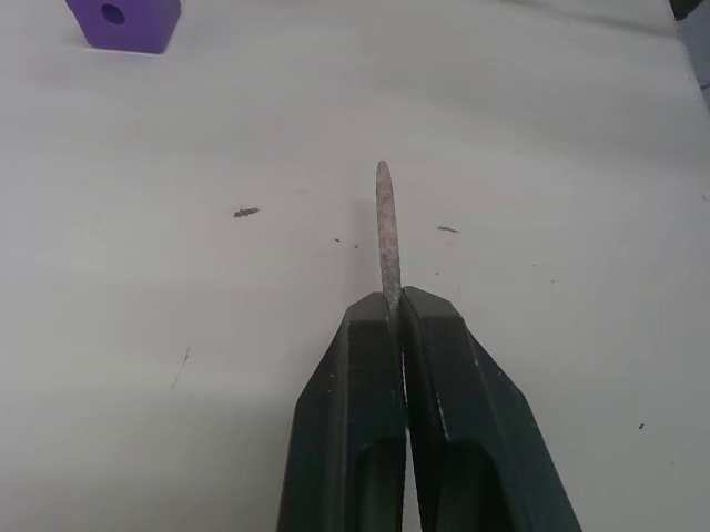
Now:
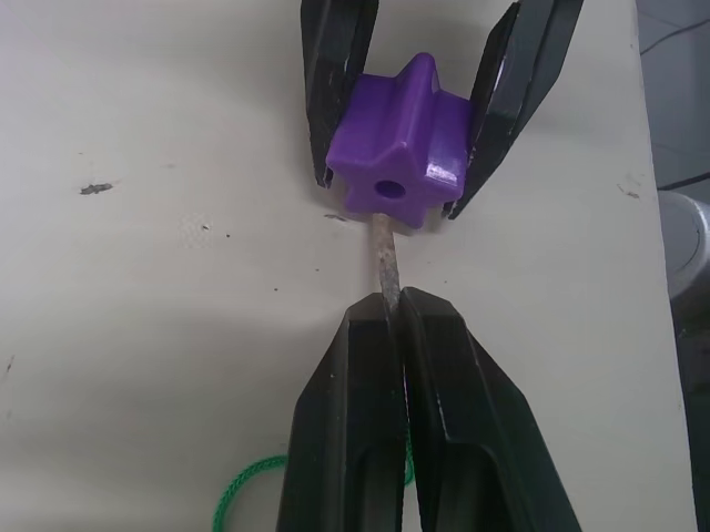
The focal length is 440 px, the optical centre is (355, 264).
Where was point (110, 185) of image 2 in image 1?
[257, 209]
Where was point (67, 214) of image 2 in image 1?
[224, 233]
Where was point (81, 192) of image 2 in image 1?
[234, 215]
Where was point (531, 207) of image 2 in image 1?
[618, 218]
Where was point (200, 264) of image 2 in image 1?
[335, 270]
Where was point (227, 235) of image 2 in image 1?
[356, 246]
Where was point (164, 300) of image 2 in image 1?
[308, 300]
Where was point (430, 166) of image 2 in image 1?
moved
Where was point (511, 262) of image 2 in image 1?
[607, 264]
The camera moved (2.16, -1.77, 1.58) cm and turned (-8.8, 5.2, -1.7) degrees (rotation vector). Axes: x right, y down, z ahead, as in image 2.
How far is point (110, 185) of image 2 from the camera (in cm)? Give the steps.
In image 1: (257, 209)
Lens distortion: small
Corrected for the turn = (257, 209) rotated by (8.8, -5.2, 1.7) degrees = (213, 132)
Disparity in x = 213 - 110 = 103 px
Pixels from centre = 213 - 355 = -142 px
Depth = (focal length * move right - pixels from centre * move ahead) / disparity = (440 * 2.16 - (-142) * 1.58) / 103 = (950.4 - (-224.36)) / 103 = 1174.76 / 103 = 11.4 cm
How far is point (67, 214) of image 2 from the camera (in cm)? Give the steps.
In image 1: (224, 233)
Lens distortion: small
Corrected for the turn = (224, 233) rotated by (8.8, -5.2, 1.7) degrees = (177, 157)
Disparity in x = 177 - 67 = 110 px
Pixels from centre = 177 - 355 = -178 px
Depth = (focal length * move right - pixels from centre * move ahead) / disparity = (440 * 2.16 - (-178) * 1.58) / 110 = (950.4 - (-281.24)) / 110 = 1231.64 / 110 = 11.2 cm
